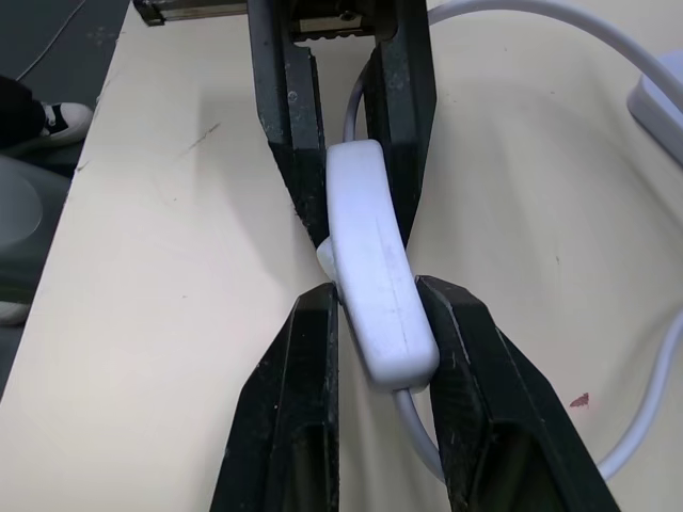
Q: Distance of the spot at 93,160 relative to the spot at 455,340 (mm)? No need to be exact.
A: 146 mm
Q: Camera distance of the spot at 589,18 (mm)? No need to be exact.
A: 144 mm
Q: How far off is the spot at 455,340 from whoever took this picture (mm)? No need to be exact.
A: 72 mm
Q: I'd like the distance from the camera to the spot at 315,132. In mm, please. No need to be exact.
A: 98 mm
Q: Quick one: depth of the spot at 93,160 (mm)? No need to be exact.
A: 154 mm
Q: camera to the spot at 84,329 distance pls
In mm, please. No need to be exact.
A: 128 mm
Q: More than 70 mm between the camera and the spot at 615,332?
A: Yes
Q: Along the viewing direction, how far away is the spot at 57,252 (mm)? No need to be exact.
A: 138 mm
